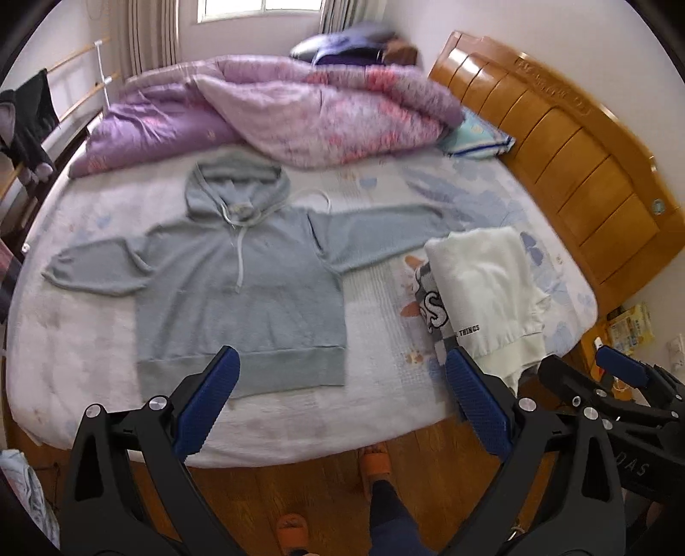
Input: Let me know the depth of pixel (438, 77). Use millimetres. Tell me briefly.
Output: It's roughly 1300 mm from the lens.
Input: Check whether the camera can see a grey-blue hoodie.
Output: Yes.
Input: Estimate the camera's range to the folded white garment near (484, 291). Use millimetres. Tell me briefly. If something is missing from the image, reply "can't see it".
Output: The camera is 410 mm from the folded white garment near (484, 291).
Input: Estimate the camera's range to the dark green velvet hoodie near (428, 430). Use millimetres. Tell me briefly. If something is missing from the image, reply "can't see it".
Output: can't see it
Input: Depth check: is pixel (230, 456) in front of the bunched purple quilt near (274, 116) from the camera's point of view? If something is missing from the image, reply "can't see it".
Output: Yes.
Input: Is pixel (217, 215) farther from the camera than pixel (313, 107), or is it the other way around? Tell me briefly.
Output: Pixel (313, 107), by depth.
